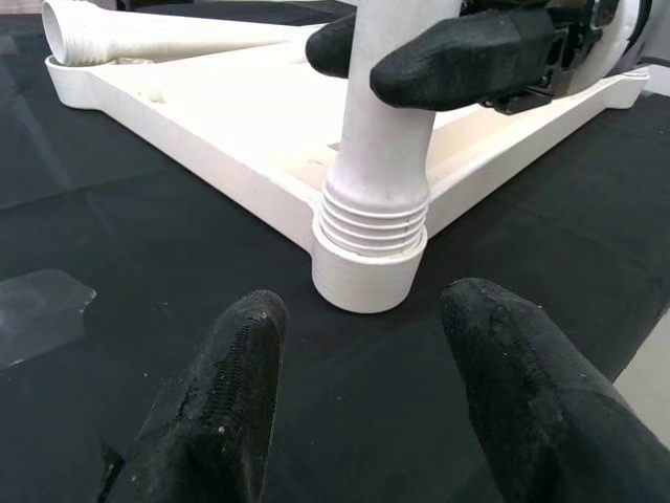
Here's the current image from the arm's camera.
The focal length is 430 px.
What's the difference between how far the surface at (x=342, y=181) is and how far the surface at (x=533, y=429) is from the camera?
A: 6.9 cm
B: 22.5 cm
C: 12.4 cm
C: 12.4 cm
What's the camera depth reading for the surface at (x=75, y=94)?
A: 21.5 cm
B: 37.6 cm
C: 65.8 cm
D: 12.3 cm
B: 37.6 cm
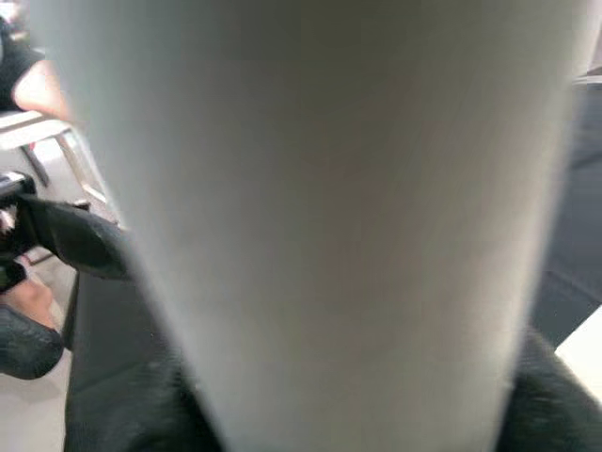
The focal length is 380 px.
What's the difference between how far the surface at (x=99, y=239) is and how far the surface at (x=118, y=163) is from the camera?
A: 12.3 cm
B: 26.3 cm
A: 12.3 cm
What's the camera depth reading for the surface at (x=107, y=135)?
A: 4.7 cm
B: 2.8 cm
A: 4.7 cm
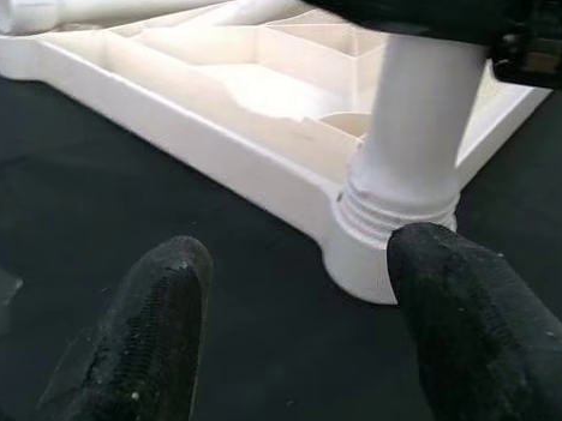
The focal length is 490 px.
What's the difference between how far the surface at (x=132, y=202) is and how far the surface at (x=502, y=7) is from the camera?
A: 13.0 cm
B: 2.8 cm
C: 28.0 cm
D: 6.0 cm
A: 13.0 cm
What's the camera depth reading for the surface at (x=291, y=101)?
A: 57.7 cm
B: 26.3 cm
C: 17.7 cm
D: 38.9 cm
D: 38.9 cm
